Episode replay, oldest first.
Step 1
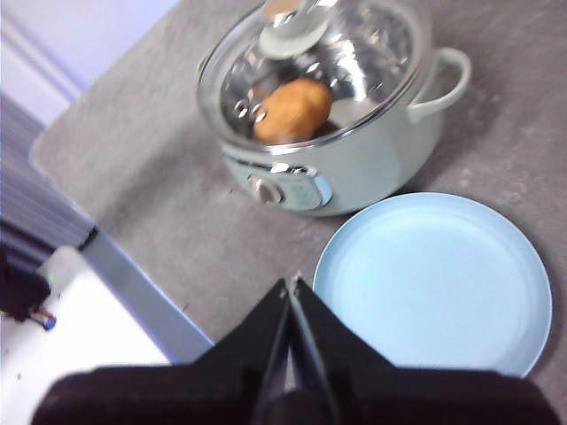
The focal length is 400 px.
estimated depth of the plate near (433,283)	378 millimeters
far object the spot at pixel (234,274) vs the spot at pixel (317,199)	the spot at pixel (234,274)
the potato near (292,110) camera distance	417 millimeters
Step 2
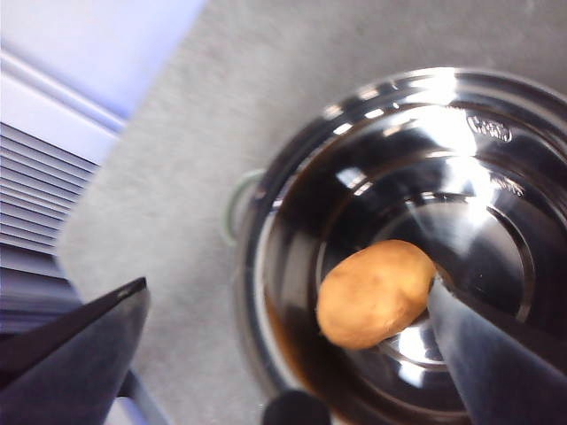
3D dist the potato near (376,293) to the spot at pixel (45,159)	1268 millimeters
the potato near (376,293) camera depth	257 millimeters
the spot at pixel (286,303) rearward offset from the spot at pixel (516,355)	199 millimeters
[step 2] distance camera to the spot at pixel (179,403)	442 millimeters
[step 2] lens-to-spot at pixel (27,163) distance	1192 millimeters
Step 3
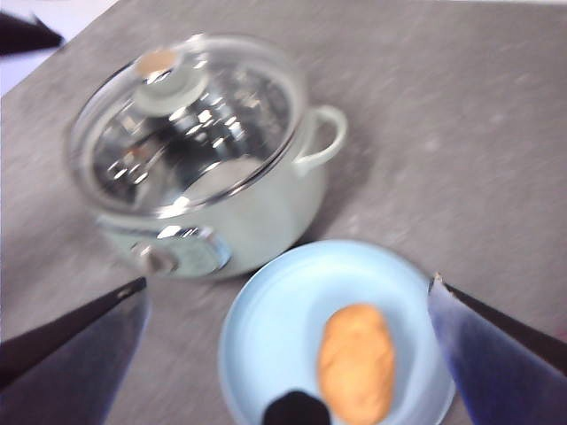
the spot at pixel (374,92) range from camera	559 millimeters
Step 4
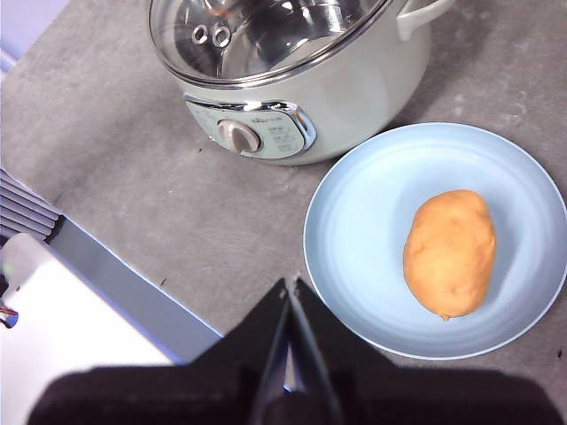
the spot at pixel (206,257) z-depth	410 millimeters
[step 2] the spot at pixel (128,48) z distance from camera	1203 millimeters
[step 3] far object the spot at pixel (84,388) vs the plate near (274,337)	the plate near (274,337)
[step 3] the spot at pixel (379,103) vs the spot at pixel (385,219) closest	the spot at pixel (385,219)
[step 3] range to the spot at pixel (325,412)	333 millimeters
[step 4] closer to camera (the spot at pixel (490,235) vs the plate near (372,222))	the spot at pixel (490,235)
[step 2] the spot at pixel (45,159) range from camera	1220 millimeters
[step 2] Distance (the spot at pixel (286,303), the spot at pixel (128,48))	1174 millimeters
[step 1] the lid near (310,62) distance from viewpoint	481 millimeters
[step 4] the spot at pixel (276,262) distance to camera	382 millimeters
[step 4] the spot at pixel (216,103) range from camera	322 millimeters
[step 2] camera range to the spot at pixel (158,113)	630 millimeters
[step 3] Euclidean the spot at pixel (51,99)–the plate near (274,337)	614 millimeters
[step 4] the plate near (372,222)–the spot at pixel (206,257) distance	172 millimeters
